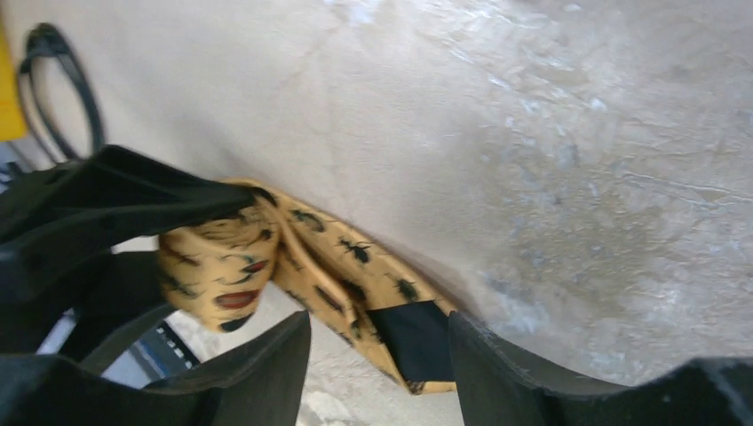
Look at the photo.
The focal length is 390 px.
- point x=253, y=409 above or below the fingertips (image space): below
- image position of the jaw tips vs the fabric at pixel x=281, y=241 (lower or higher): lower
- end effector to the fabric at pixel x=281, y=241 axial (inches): 2.8
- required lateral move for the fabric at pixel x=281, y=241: left
